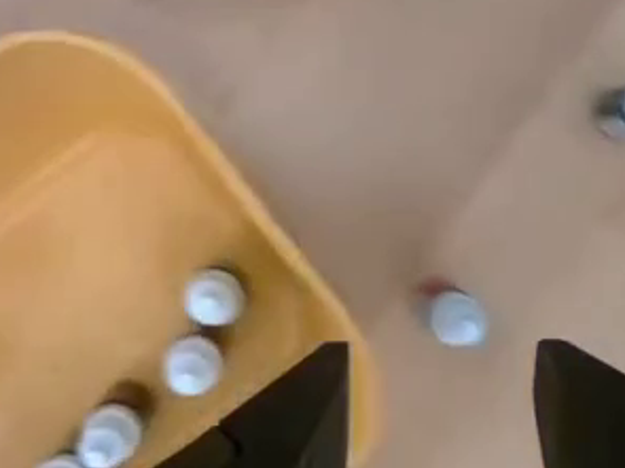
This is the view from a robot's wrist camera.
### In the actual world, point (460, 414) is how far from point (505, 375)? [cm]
Straight line: 2.3 cm.

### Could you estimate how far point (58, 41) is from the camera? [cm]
Roughly 17.2 cm from the viewpoint.

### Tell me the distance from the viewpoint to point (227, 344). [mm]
I'd say 251 mm.

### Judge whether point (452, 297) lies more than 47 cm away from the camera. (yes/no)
No.

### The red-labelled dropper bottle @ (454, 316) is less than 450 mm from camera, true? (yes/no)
Yes.

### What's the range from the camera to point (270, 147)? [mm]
The depth is 255 mm.

